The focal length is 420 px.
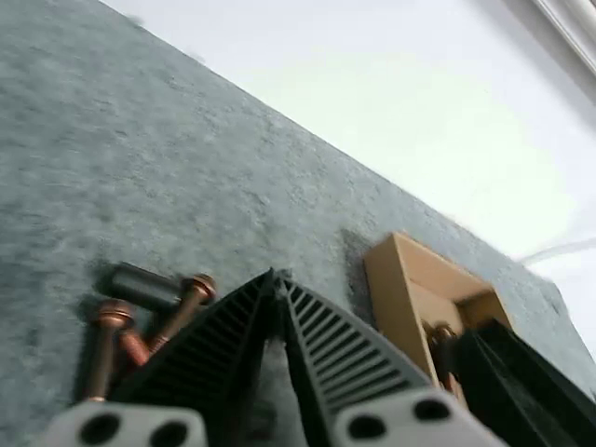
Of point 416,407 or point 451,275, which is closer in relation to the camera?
point 416,407

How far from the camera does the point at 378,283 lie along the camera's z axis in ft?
1.150

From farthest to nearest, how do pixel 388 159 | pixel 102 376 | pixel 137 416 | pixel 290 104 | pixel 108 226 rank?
pixel 388 159
pixel 290 104
pixel 108 226
pixel 102 376
pixel 137 416

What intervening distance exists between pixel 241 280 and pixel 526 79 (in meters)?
0.393

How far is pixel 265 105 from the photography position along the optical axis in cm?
44.3

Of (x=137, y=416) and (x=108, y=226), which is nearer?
(x=137, y=416)

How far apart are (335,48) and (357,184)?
0.464 ft

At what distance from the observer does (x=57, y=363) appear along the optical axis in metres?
0.177

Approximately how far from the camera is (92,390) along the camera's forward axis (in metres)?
0.175

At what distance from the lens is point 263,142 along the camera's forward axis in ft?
1.290

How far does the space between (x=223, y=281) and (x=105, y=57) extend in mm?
205

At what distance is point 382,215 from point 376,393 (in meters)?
0.387

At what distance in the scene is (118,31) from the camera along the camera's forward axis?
35.8 cm

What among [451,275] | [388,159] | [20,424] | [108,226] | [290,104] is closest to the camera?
[20,424]

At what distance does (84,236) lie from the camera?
0.221 m

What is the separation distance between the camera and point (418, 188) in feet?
1.853

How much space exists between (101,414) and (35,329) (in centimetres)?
13.9

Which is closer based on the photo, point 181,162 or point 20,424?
point 20,424

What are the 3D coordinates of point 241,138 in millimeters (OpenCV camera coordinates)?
(-51, -78, 375)

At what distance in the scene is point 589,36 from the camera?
16.09 inches

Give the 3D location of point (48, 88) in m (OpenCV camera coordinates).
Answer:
(-0.160, -0.088, 0.271)

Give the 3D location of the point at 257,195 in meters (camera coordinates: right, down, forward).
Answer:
(-0.033, -0.024, 0.337)

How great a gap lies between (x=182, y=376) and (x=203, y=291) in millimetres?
154
